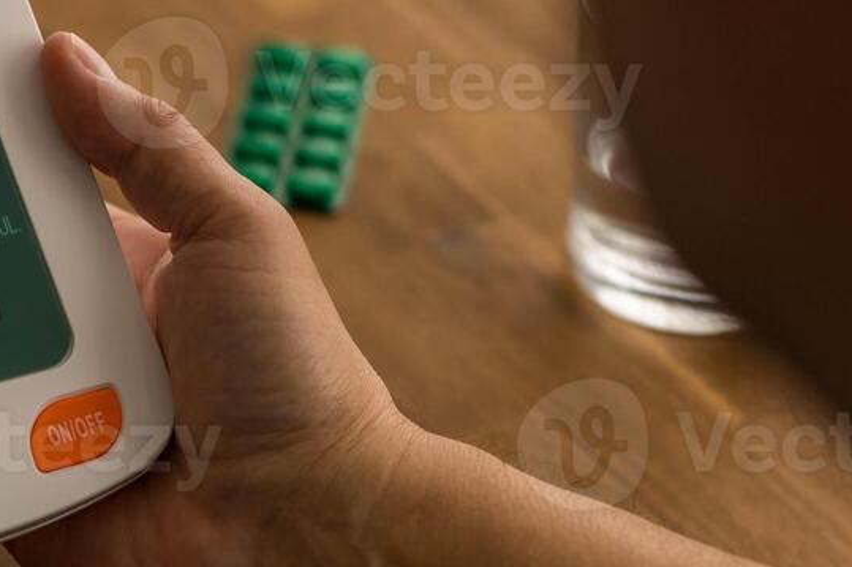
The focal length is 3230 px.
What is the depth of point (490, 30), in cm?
90.4
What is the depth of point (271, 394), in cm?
70.3
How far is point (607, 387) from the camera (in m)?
0.80
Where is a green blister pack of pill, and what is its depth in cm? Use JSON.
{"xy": [302, 125], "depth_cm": 85.0}
